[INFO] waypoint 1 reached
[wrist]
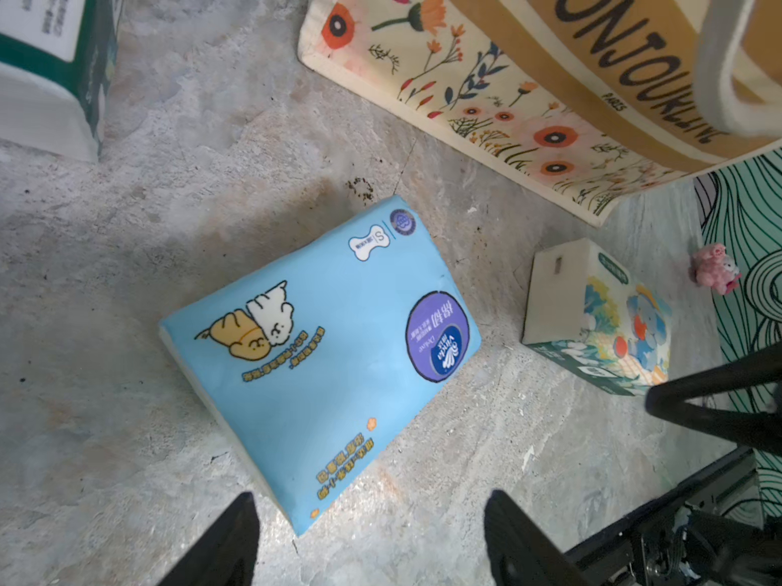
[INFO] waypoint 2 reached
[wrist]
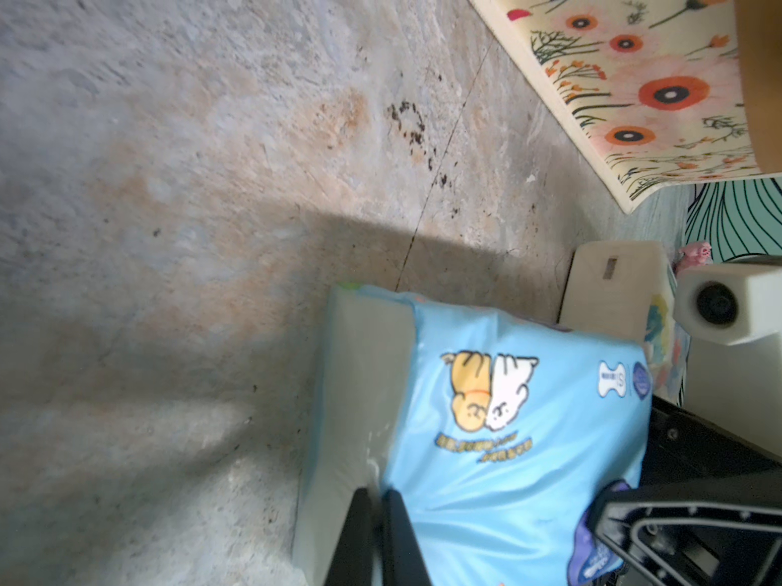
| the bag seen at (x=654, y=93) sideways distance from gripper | 15.7 cm right |
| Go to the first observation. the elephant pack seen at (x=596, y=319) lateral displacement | 17.6 cm right |
